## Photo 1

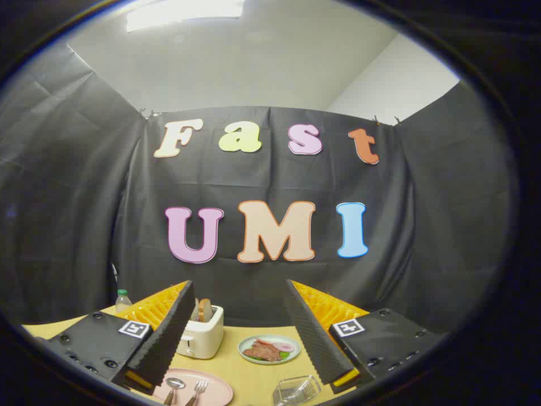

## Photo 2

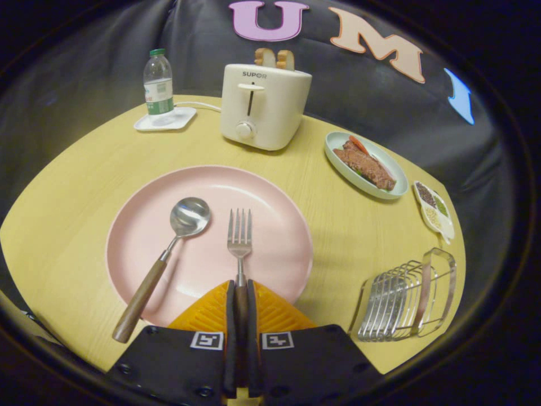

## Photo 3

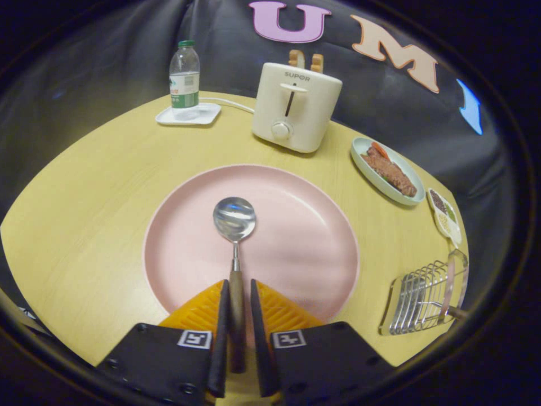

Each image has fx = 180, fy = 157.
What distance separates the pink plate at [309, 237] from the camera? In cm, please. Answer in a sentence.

It's roughly 20.2 cm from the lens.

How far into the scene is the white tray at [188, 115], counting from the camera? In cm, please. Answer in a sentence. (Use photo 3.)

That's 33.5 cm.

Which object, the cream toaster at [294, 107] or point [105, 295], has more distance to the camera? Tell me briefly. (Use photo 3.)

the cream toaster at [294, 107]

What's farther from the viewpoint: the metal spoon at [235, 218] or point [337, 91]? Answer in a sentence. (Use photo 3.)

The farther one is point [337, 91].

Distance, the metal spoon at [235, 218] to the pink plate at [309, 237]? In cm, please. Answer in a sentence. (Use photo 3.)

I'd say 8.6 cm.

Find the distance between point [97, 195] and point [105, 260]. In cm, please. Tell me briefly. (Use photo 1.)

Close to 42.1 cm.

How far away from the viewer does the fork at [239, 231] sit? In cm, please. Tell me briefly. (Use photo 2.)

19.8 cm.

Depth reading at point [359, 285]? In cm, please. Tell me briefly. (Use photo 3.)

Approximately 18.4 cm.

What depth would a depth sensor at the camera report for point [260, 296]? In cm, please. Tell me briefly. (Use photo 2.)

Maybe 11.1 cm.

